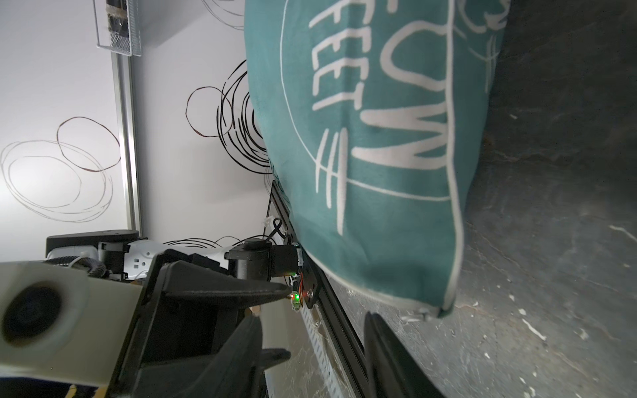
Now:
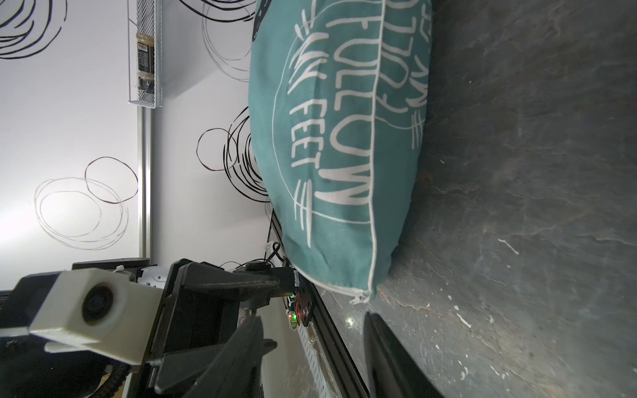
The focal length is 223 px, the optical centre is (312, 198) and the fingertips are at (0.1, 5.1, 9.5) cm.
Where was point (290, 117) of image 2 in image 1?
[311, 31]
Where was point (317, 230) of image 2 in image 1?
[354, 209]
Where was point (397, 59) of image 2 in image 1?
out of view
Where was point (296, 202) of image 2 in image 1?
[319, 165]
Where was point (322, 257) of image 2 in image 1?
[362, 250]
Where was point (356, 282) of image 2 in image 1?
[420, 292]
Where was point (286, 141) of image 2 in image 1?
[303, 71]
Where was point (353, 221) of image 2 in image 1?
[420, 196]
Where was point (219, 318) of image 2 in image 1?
[213, 325]
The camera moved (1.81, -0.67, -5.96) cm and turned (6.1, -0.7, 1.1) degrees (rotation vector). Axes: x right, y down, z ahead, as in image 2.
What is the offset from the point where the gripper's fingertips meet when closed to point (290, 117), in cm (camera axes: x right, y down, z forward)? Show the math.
Same point in image 1: (311, 31)
Lens distortion: small
With the camera's turn undone = (311, 31) rotated by (-6.1, 0.7, -1.1) degrees = (311, 65)
Disparity in y = 65 - 117 = -52 px
Pixels from centre = 65 - 198 = -133 px
Depth = (focal length * move down - pixels from centre * move ahead) / disparity = (223 * (-0.67) - (-133) * (-5.96)) / (-52) = (-149.41 - 792.68) / (-52) = -942.09 / (-52) = 18.1 cm
Right of the camera ≈ -1.8 cm
Down from the camera ≈ -6.1 cm
From the fingertips = (right, down, depth) - fingertips = (-1.8, -6.1, 18.1) - (0.1, 5.1, 9.5) = (-1.9, -11.2, 8.6) cm
If I closed now, would that point be between the fingertips? no
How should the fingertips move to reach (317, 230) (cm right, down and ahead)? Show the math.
Same point in image 1: (354, 209)
Lens distortion: small
With the camera's turn undone = (354, 209) rotated by (-6.1, 0.7, -1.1) degrees = (358, 232)
Disparity in x = 358 - 317 = 41 px
Pixels from centre = 358 - 312 = 46 px
Depth = (focal length * move right - pixels from centre * move ahead) / disparity = (223 * 1.81 - 46 * (-5.96)) / 41 = (403.63 - (-274.16)) / 41 = 677.79 / 41 = 16.5 cm
Right of the camera ≈ 0.3 cm
Down from the camera ≈ 2.2 cm
From the fingertips = (right, down, depth) - fingertips = (0.3, 2.2, 16.5) - (0.1, 5.1, 9.5) = (0.2, -2.9, 7.0) cm
If I closed now, would that point be between the fingertips? no
